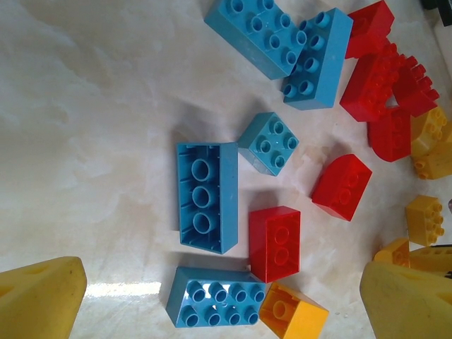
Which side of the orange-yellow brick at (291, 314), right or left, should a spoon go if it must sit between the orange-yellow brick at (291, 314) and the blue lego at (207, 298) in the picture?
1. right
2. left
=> 2
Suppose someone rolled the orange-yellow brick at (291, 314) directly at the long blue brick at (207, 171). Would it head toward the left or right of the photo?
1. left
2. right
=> 1
